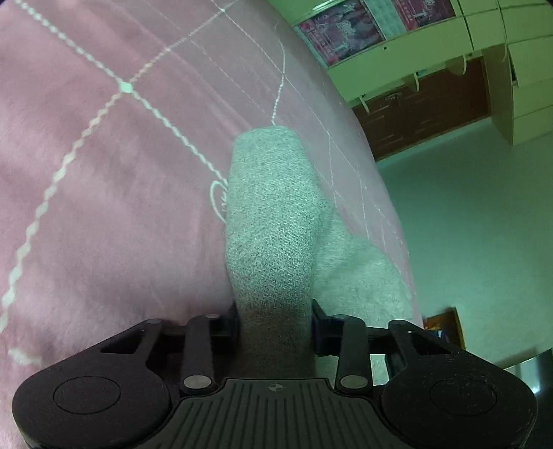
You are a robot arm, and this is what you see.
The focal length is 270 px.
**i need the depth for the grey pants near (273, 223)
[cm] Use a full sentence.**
The camera is separated from the grey pants near (273, 223) by 15.1 centimeters.

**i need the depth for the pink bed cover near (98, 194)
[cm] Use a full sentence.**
The camera is separated from the pink bed cover near (98, 194) by 9.9 centimeters.

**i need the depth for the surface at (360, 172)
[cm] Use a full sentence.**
The camera is separated from the surface at (360, 172) by 67.9 centimeters.

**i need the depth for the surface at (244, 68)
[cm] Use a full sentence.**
The camera is separated from the surface at (244, 68) by 29.4 centimeters.

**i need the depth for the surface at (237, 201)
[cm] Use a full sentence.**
The camera is separated from the surface at (237, 201) by 16.6 centimeters.

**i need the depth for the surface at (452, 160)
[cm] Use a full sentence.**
The camera is separated from the surface at (452, 160) by 237.9 centimeters.

